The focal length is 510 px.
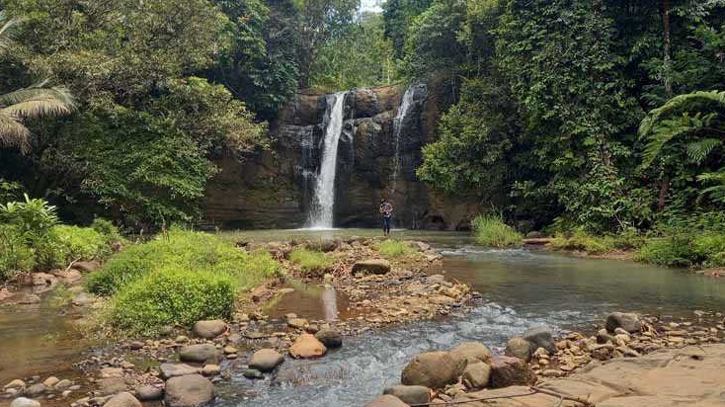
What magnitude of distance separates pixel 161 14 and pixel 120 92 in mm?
3194

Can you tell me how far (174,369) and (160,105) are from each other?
16.1 metres

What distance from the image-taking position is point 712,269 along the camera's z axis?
10401 mm

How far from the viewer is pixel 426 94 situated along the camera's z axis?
924 inches

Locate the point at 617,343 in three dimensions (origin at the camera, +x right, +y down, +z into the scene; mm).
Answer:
(2701, 1478, 5422)

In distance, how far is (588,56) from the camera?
16105 millimetres

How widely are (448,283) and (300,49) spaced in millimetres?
22719

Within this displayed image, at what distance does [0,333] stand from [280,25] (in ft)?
77.5

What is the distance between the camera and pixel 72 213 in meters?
19.0

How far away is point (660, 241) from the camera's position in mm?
11984

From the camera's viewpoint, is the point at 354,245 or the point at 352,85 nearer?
the point at 354,245

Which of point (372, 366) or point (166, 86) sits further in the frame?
point (166, 86)

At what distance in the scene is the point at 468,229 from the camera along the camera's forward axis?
858 inches

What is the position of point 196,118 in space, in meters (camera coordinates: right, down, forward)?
(-6.27, -3.22, 19.24)

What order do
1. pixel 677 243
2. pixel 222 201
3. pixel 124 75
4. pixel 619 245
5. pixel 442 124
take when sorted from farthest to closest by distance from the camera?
pixel 222 201 → pixel 442 124 → pixel 124 75 → pixel 619 245 → pixel 677 243

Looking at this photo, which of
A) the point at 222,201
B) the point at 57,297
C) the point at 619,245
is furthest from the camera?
the point at 222,201

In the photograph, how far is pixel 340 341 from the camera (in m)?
5.73

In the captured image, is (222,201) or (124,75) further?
(222,201)

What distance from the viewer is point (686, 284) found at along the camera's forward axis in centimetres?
917

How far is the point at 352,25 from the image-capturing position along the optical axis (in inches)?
1193

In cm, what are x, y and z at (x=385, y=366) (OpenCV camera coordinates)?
(23, 164, 514)

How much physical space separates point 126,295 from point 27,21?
14.4 metres

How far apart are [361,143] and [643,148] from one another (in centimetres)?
1253
